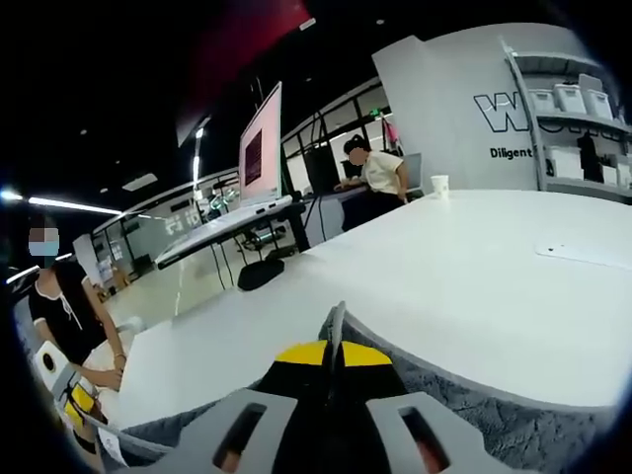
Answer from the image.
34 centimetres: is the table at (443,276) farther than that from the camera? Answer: no
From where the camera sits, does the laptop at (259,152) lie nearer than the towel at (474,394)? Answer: no
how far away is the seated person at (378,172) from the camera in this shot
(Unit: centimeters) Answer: Roughly 186 centimetres from the viewpoint.
